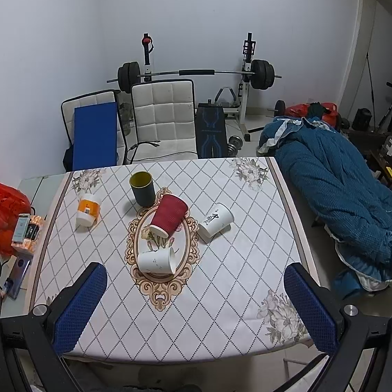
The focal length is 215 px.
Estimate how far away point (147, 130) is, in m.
1.380
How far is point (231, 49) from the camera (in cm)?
183.1
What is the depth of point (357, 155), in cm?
137.0
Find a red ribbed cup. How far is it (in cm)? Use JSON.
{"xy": [169, 215], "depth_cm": 60.2}
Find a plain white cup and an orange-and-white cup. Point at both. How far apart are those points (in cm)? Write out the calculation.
Plain white cup: at (158, 261), depth ~ 51.5 cm
Orange-and-white cup: at (88, 209), depth ~ 61.8 cm
Offset across the image ~ 27.7 cm
Depth offset = 61.8 - 51.5 = 10.3 cm
Total distance = sqrt(offset across the image**2 + depth offset**2) = sqrt(27.7**2 + 10.3**2) = 29.6 cm
